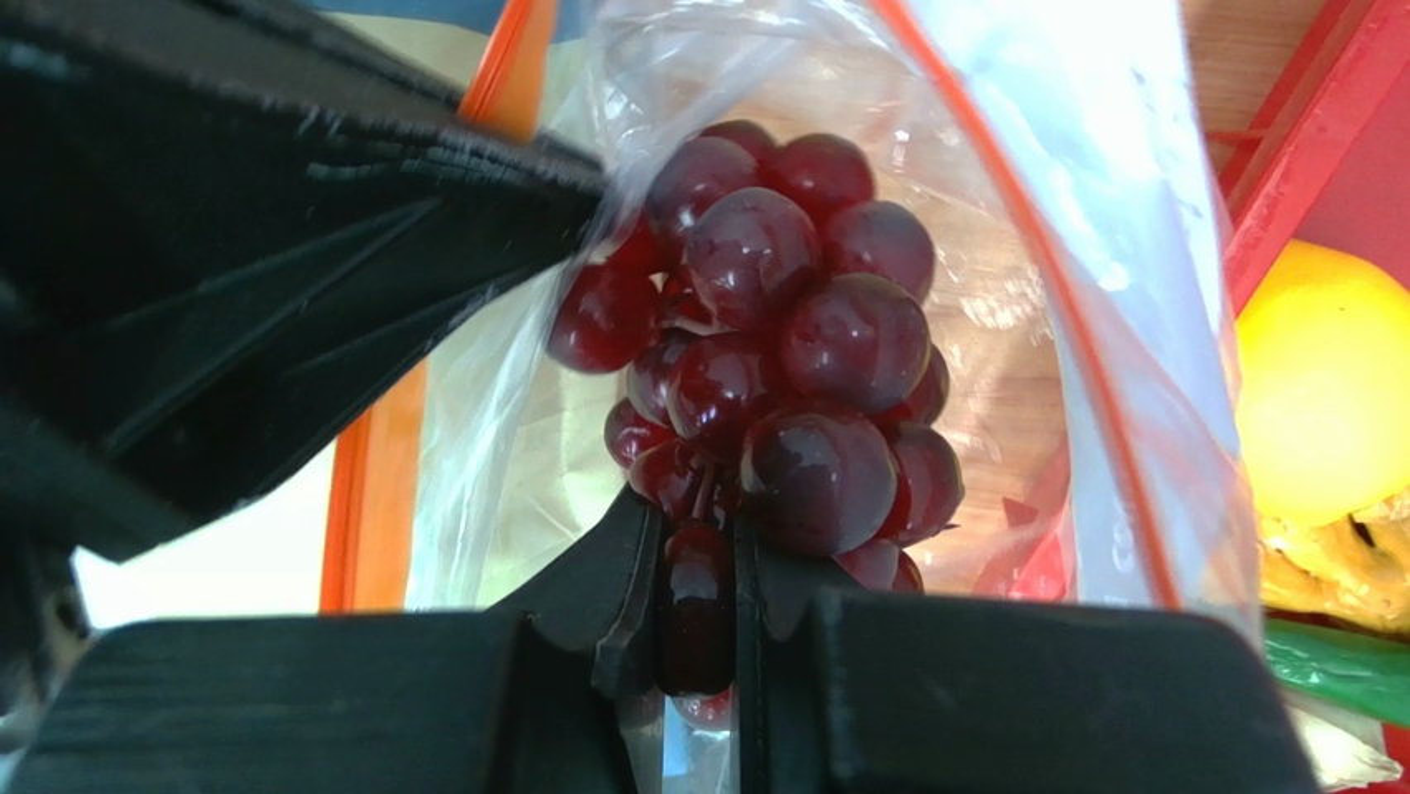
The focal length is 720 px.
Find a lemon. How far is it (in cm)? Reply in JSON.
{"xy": [1324, 321], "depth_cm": 19.2}
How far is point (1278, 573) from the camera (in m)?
0.254
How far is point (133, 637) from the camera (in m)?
0.034
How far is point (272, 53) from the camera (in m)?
0.075
